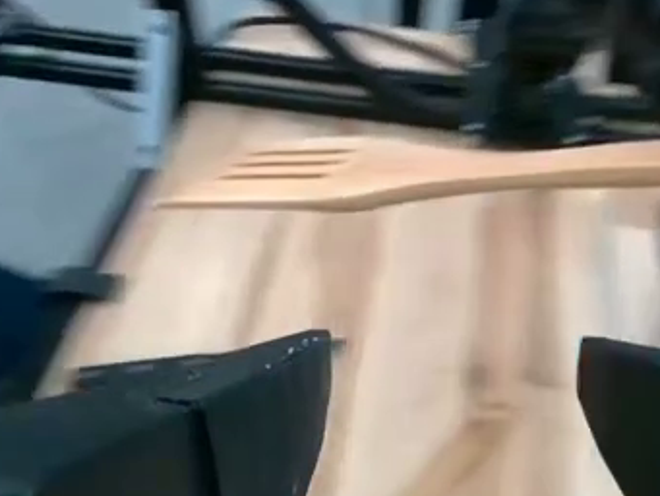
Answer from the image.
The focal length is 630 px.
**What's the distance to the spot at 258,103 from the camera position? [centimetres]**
I'd estimate 70.4 centimetres.

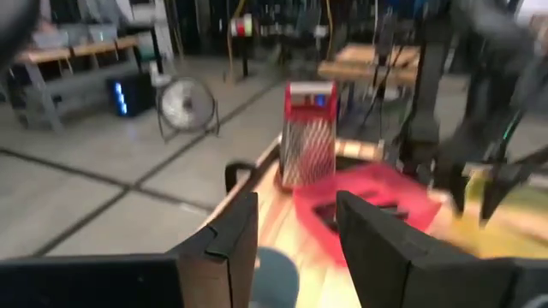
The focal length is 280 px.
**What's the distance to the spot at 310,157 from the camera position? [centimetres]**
I'd estimate 63.8 centimetres.

